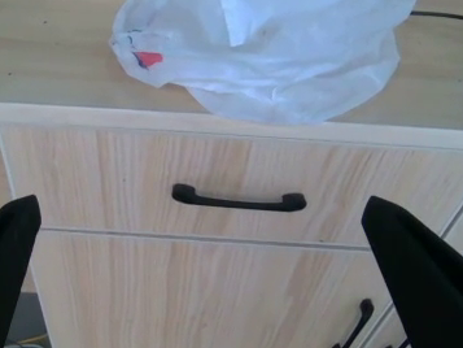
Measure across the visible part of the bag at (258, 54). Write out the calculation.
True size ≈ 25.9 cm
Opposite edges: (116, 54), (398, 54)
Apparent size = 398 - 116 = 282 px
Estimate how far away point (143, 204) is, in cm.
41.6
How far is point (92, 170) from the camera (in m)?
0.389
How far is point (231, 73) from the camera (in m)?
0.317
